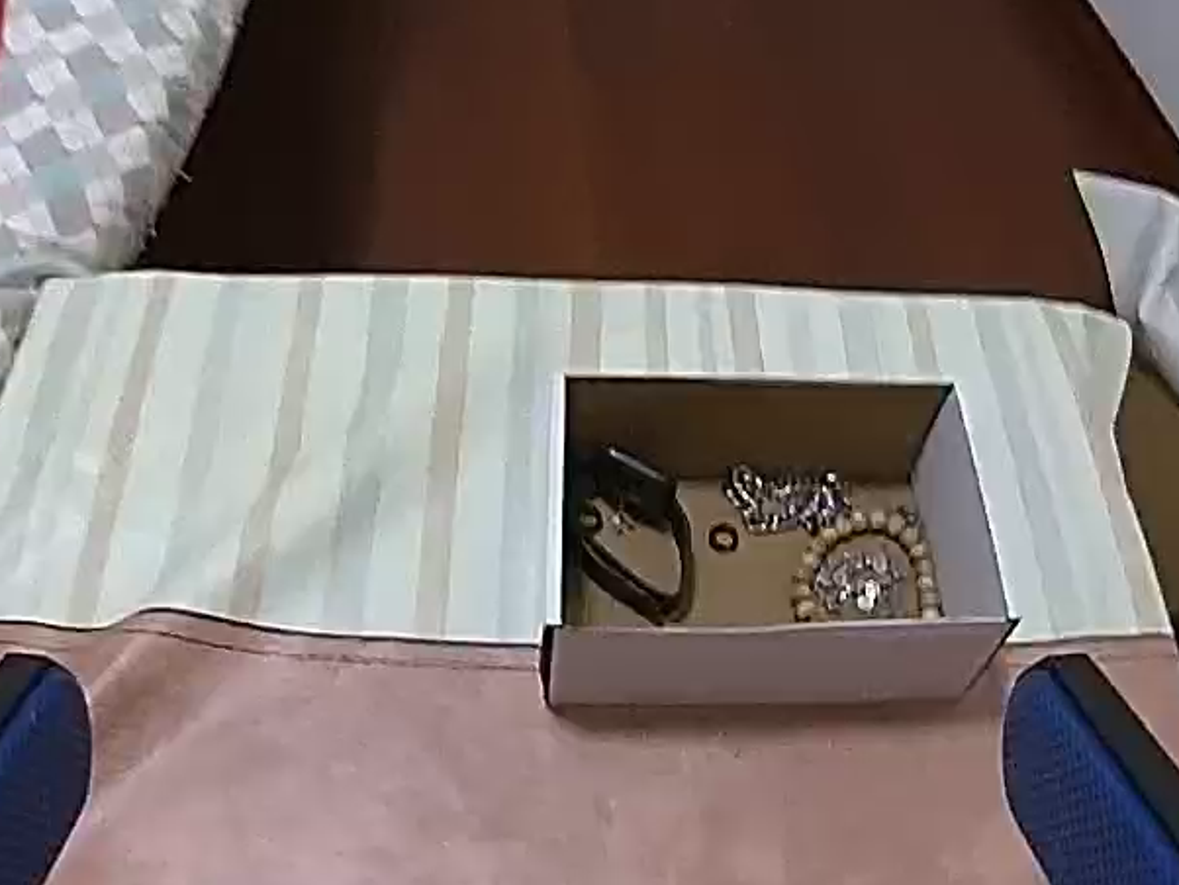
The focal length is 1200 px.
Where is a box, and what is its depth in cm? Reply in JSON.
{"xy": [896, 439], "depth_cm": 53.0}
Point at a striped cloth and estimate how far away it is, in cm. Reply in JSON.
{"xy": [330, 457], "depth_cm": 54.4}
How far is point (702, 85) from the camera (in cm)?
150.5
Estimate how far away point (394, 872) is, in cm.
42.3
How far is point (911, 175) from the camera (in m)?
1.41
